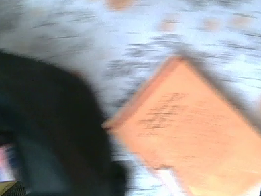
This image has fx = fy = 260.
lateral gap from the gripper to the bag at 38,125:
Left 0.09 metres
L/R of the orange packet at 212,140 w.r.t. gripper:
Right
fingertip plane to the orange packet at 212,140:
0.13 metres
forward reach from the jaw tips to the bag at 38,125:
0.13 metres
